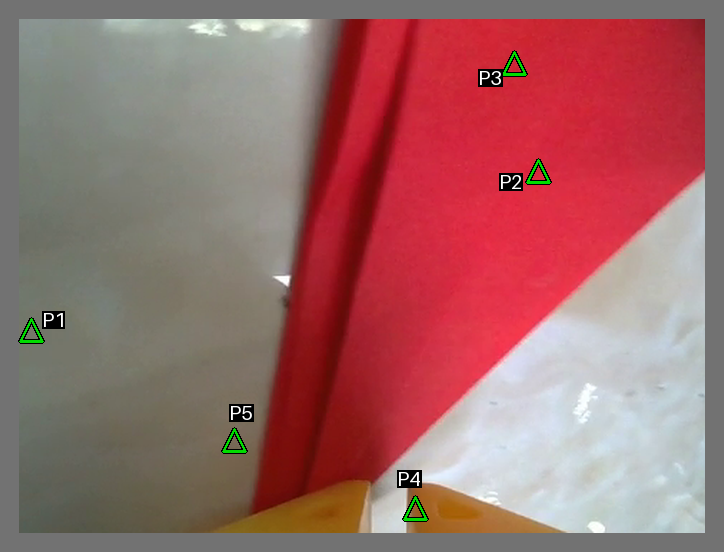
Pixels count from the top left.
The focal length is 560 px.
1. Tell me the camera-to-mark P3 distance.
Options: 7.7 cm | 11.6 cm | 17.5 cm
7.7 cm
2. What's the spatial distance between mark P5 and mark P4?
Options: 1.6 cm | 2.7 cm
2.7 cm
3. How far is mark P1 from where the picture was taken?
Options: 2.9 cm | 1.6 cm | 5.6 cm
5.6 cm
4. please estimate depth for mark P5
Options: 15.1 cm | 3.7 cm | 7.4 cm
7.4 cm
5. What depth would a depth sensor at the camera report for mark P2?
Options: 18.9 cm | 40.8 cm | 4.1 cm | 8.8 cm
8.8 cm
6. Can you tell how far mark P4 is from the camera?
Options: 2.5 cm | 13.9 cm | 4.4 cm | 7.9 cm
7.9 cm
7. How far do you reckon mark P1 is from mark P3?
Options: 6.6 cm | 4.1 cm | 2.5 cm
6.6 cm
